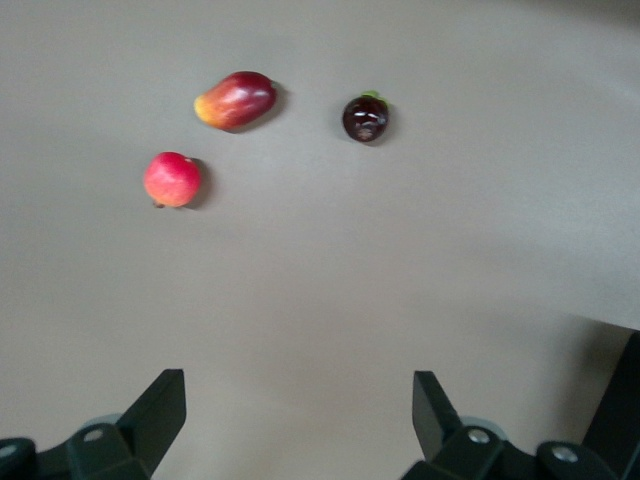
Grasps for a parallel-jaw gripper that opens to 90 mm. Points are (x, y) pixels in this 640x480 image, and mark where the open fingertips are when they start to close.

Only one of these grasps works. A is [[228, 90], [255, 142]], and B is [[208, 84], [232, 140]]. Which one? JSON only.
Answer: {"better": "B", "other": "finger_hits_object"}

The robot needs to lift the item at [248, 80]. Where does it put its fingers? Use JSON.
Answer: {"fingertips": [[229, 73], [251, 131]]}

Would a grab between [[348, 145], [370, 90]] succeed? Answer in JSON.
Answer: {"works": true}

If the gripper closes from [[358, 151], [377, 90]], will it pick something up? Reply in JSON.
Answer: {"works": true}

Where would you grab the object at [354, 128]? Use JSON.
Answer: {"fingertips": [[340, 137], [394, 103]]}

